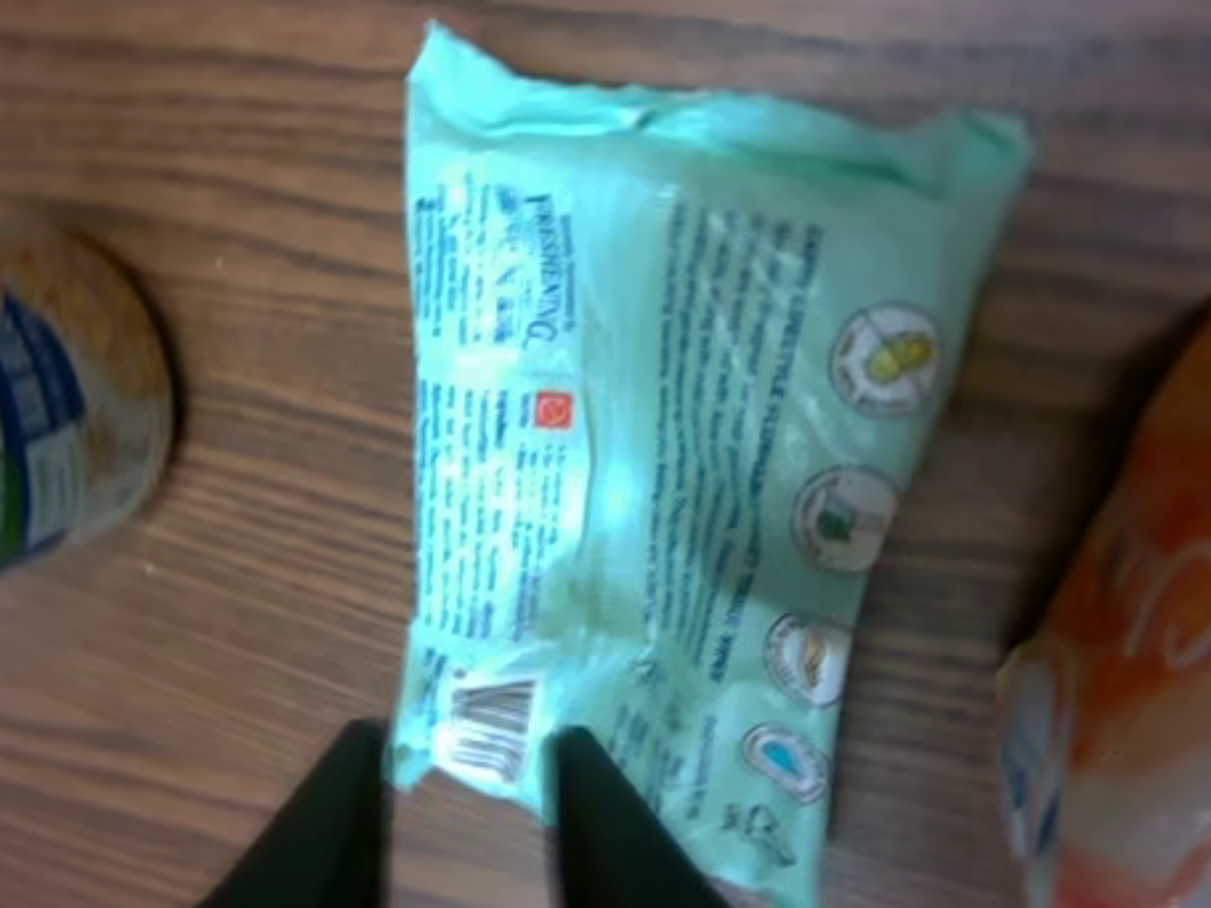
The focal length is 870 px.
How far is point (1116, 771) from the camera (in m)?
0.081
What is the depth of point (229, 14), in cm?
14.8
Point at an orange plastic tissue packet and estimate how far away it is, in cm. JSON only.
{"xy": [1167, 691], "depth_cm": 7.9}
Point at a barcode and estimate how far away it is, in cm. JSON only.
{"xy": [489, 707], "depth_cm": 13.7}
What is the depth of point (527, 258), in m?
0.118
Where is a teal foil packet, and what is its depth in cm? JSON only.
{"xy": [702, 253], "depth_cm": 11.1}
